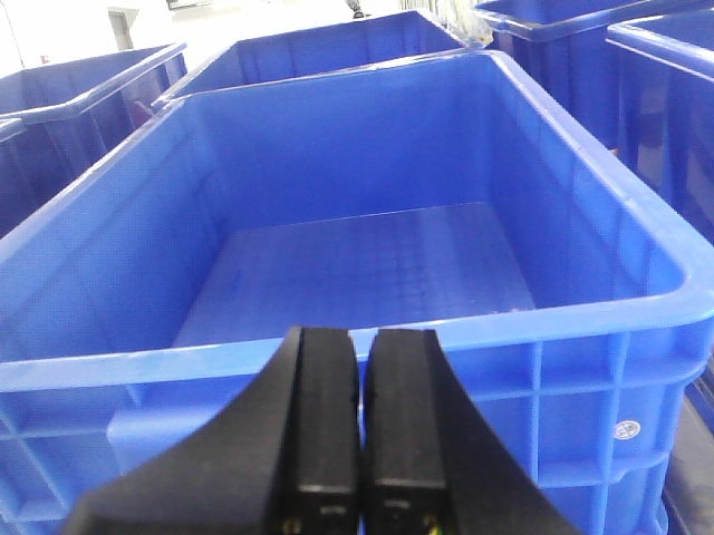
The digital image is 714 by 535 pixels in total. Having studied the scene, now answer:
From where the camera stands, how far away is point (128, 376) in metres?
0.188

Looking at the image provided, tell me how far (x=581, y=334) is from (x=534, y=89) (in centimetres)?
27.6

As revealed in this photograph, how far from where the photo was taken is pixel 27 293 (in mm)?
295

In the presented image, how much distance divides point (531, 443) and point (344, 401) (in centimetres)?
13.6

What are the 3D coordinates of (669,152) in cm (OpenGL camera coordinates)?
(28.1, 7.8, -48.0)

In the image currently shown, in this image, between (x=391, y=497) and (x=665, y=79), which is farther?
(x=665, y=79)

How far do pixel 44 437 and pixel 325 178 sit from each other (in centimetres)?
40.7

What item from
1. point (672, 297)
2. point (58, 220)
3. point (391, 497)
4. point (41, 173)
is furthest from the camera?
point (41, 173)

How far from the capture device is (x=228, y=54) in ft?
2.782

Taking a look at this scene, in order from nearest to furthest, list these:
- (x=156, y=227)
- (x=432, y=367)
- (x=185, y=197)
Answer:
(x=432, y=367) → (x=156, y=227) → (x=185, y=197)

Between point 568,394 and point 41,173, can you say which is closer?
point 568,394

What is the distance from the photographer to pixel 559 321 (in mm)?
175

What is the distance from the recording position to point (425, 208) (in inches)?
23.33

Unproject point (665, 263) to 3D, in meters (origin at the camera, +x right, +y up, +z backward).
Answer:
(0.119, -0.008, -0.205)

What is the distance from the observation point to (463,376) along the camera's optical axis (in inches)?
7.57

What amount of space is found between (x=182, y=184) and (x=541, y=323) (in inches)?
15.80

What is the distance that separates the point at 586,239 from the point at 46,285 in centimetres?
29.4

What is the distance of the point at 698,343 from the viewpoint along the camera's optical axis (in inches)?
7.17

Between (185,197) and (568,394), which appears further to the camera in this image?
(185,197)

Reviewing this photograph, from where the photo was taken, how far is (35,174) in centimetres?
59.5

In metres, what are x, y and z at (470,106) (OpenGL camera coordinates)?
(0.121, 0.131, -0.532)

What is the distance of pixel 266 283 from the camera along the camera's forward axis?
512 millimetres

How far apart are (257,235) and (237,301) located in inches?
4.99
